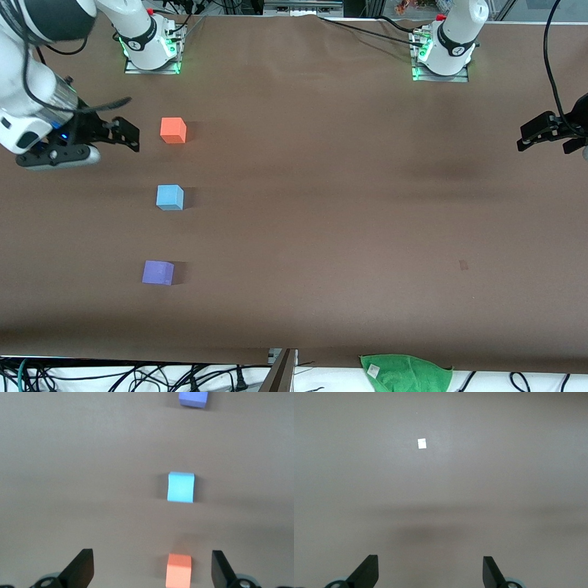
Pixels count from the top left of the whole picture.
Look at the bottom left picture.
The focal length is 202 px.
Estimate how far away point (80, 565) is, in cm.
12.8
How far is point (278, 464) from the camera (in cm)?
49.3
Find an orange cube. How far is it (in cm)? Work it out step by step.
Position in the image: (179, 571)
Endpoints: (166, 571), (191, 573)
Size in pixels = √((191 - 166)² + (573 - 571)²) = 25 px
Physical size ≈ 6.2 cm
Depth = focal length × physical size / size in pixels = 202 × 6.2 / 25 = 50.1 cm
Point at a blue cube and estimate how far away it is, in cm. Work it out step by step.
Position in the image: (181, 486)
Endpoints: (168, 486), (194, 488)
Size in pixels = √((194 - 168)² + (488 - 486)²) = 26 px
Physical size ≈ 5.9 cm
Depth = focal length × physical size / size in pixels = 202 × 5.9 / 26 = 45.8 cm
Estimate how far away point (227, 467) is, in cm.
50.5
